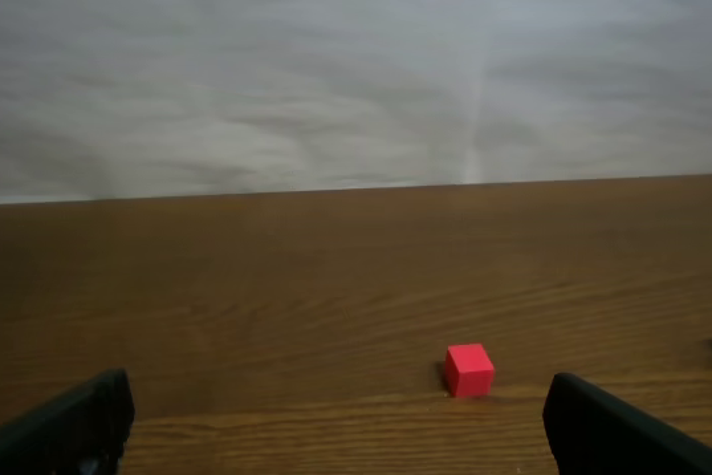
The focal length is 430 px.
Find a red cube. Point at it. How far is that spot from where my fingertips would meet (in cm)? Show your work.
Where the fingertips would meet: pixel (333, 399), depth ~ 9.6 cm
Red cube: pixel (471, 369), depth ~ 29.9 cm
Forward = object depth - fingertip depth = 29.9 - 9.6 = 20.3 cm
Right of the fingertips ~ 9.7 cm
Down from the fingertips ~ 5.5 cm
Distance = sqrt(forward**2 + right**2 + down**2) = sqrt(20.3**2 + 9.7**2 + 5.5**2) = 23.2 cm
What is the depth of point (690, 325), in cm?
37.2
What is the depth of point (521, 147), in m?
0.65
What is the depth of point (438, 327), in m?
0.38
